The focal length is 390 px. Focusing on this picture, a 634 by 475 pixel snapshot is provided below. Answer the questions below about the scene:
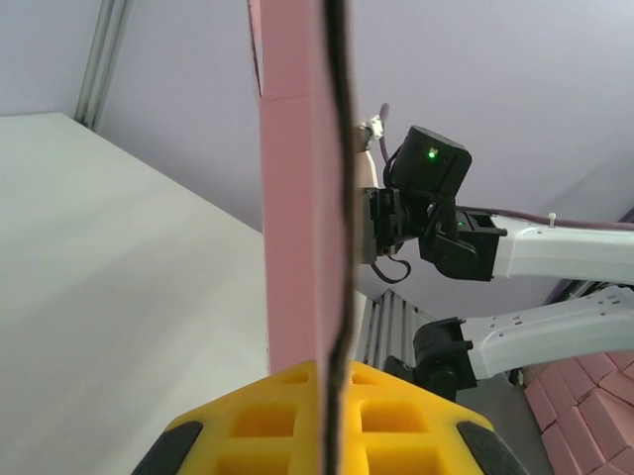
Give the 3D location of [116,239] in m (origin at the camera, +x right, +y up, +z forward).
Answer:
(-0.287, -0.004, 0.562)

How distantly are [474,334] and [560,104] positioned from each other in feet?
1.405

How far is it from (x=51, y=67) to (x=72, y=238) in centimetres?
35.0

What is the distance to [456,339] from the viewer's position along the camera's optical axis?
468 millimetres

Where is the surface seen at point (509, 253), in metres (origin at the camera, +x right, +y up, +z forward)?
(0.197, -0.016, 0.389)

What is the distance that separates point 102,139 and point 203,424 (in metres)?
0.854

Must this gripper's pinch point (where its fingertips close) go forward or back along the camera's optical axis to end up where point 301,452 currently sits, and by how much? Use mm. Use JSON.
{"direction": "back", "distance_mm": 37}

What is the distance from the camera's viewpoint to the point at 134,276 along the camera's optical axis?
0.525 meters

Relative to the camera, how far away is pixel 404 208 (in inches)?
15.21

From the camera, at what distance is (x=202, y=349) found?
482mm

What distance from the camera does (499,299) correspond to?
30.28 inches

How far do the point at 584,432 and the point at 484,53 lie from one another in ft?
1.965

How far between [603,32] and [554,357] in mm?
497

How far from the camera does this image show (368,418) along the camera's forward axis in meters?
0.071

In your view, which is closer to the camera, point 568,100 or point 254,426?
point 254,426

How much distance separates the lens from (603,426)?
544mm

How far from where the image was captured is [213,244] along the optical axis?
67.7 centimetres

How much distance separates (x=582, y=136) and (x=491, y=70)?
186 millimetres

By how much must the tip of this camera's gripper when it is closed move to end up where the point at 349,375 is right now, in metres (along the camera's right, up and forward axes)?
(0.005, 0.006, -0.013)

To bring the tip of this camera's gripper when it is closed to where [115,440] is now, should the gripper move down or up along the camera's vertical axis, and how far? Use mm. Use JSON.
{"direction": "down", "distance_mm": 150}

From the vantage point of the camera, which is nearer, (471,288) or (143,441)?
(143,441)

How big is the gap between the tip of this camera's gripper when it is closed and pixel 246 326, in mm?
481

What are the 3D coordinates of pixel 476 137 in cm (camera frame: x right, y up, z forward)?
(28.2, 17.4, 66.9)

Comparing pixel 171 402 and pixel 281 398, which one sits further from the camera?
pixel 171 402

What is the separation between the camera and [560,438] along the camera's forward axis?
0.600 metres

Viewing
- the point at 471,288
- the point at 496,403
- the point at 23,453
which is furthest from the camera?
the point at 471,288

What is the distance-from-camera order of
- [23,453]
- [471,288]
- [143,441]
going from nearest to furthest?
[23,453] < [143,441] < [471,288]
